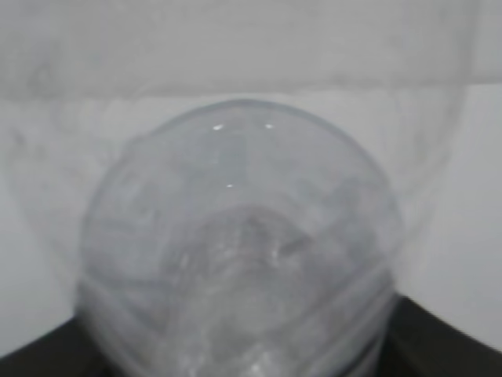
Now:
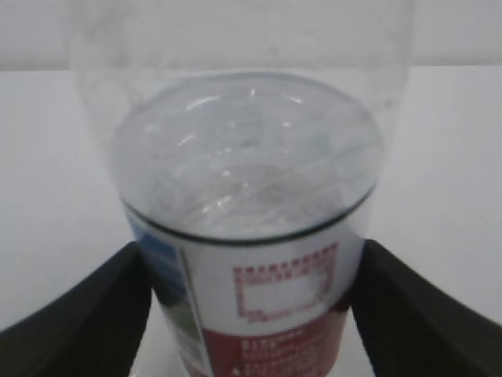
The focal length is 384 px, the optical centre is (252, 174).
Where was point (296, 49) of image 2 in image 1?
[279, 75]
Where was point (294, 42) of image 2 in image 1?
[276, 67]
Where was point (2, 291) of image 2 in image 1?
out of view
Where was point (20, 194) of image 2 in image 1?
out of view
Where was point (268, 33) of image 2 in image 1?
[248, 58]
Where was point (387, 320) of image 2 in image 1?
on the gripper
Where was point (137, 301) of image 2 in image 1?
on the gripper
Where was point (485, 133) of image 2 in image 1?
[484, 164]
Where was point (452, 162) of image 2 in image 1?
[452, 198]
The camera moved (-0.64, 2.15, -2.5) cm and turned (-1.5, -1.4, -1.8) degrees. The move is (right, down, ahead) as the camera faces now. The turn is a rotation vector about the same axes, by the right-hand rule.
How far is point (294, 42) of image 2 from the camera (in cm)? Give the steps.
Match in image 1: (276, 67)
Lens distortion: small
Corrected for the turn = (276, 67) rotated by (1.5, 1.4, 1.8) degrees = (289, 57)
Parallax in y = 57 - 42 = 15 px
Pixels from centre = 57 - 174 = -117 px
Depth = (focal length · move down - pixels from centre · move ahead) / parallax = (384 · 2.15 - (-117) · (-2.5)) / 15 = (825.6 - 292.5) / 15 = 533.1 / 15 = 35.5 cm
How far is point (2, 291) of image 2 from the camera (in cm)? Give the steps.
Match in image 1: out of view, so can't triangulate
Depth ≈ 20.4 cm
